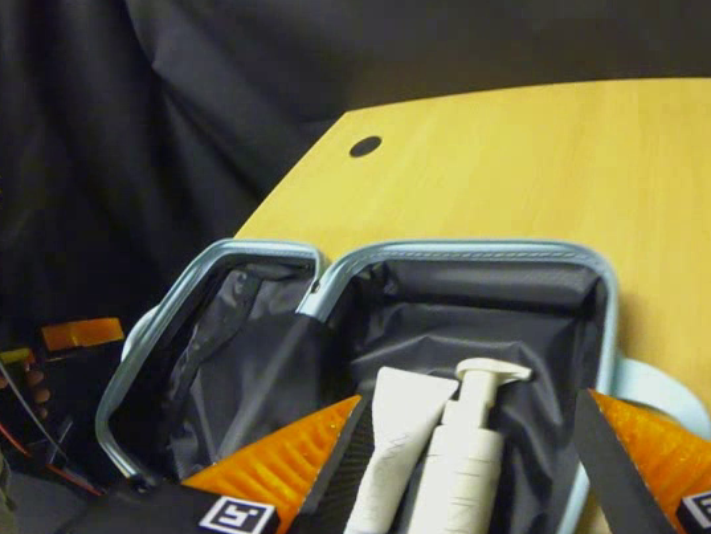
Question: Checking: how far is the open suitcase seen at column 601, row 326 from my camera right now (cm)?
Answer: about 21.9 centimetres

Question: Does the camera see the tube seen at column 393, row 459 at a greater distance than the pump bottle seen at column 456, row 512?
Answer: yes

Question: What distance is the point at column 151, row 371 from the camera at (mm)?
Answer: about 412 millimetres

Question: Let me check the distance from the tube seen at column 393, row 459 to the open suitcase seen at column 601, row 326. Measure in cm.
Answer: about 16.5 centimetres

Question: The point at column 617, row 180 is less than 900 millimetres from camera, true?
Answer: yes

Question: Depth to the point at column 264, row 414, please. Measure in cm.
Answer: about 29.8 centimetres

